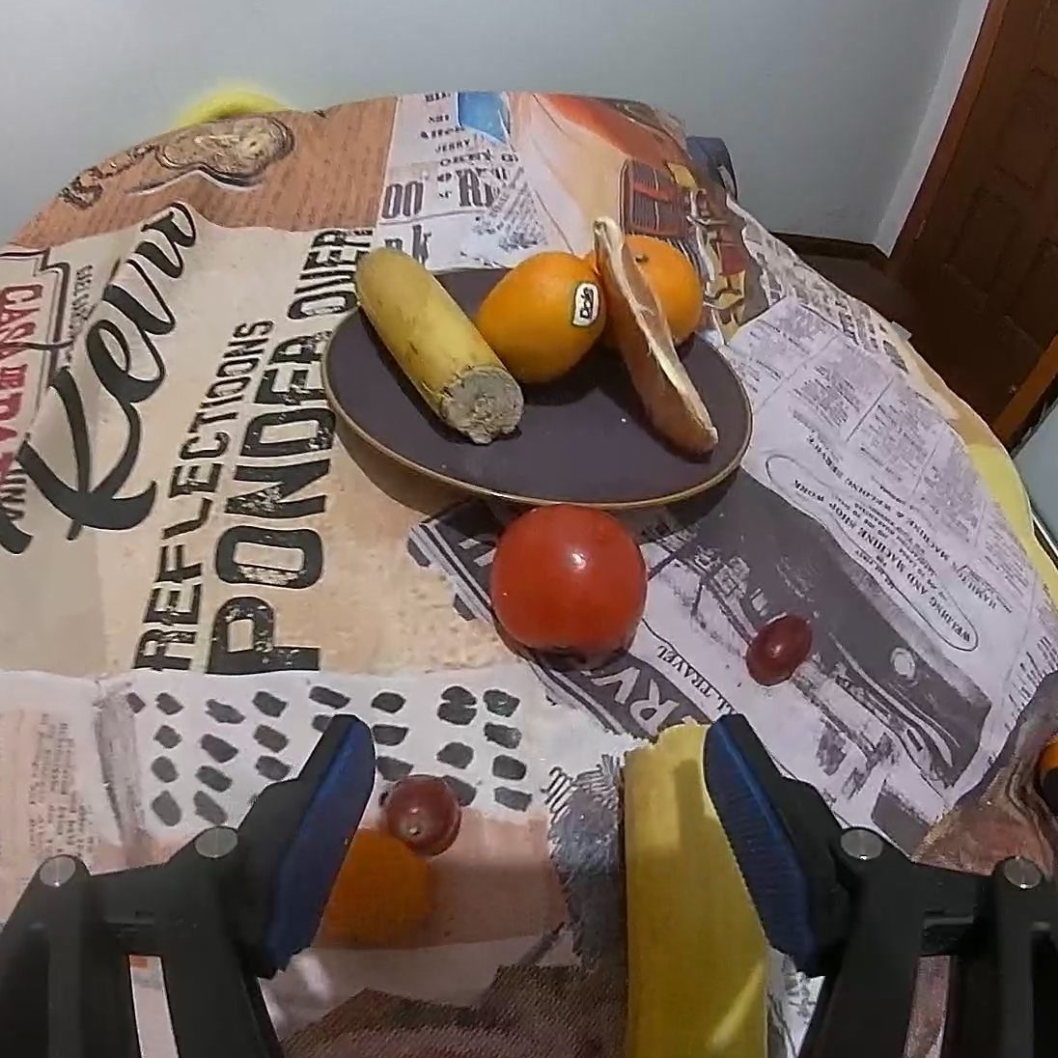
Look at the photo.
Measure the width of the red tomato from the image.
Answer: 4.7 centimeters
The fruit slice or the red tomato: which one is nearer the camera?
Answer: the red tomato
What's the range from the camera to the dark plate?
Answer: 24.0 centimeters
